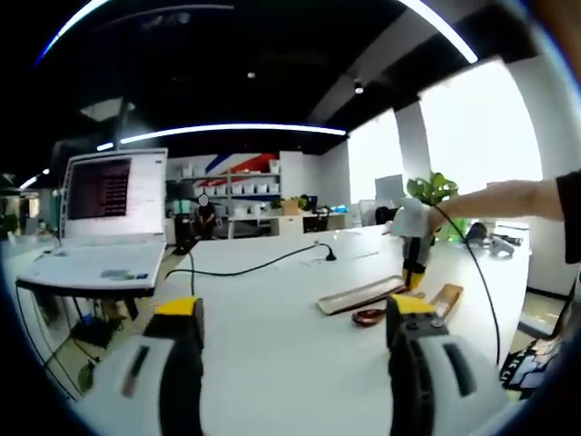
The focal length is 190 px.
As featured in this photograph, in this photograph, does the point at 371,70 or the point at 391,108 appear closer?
the point at 371,70

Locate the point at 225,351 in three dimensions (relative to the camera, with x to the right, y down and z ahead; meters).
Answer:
(-0.099, 0.191, 0.198)

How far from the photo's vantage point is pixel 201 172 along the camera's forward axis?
4453 millimetres

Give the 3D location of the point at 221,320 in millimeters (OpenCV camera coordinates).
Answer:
(-132, 188, 279)

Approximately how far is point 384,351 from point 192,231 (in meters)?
4.059

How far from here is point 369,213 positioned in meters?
1.833

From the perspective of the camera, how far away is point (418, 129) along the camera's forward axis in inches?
87.31

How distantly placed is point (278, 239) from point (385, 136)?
2.979m

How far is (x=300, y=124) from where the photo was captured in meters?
3.711

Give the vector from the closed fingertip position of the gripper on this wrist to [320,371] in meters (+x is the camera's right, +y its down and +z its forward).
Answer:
(0.030, 0.138, 0.043)

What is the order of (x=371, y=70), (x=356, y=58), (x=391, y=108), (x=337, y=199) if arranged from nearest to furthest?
1. (x=356, y=58)
2. (x=371, y=70)
3. (x=391, y=108)
4. (x=337, y=199)

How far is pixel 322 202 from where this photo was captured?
5364 millimetres

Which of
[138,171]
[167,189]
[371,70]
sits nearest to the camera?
[138,171]

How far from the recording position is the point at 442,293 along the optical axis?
0.276 m

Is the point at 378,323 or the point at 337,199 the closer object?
the point at 378,323

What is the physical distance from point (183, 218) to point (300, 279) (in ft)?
12.129

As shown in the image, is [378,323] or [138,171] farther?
[138,171]

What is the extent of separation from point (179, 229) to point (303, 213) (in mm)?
2510

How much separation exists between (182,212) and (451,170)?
14.492ft

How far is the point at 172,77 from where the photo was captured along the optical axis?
1.765 meters

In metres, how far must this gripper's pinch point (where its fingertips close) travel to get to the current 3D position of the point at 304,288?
0.319

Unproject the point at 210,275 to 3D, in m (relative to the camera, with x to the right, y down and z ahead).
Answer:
(-0.253, 0.180, 0.493)

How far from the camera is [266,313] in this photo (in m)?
0.312

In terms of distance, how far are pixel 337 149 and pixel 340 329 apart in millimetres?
4841

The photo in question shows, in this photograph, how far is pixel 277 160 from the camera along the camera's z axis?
505.1 cm

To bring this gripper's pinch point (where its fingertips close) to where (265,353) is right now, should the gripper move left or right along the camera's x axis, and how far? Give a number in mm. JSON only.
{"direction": "left", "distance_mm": 40}

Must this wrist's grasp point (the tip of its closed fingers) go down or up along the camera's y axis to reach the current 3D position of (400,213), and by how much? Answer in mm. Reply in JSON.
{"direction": "up", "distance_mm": 50}
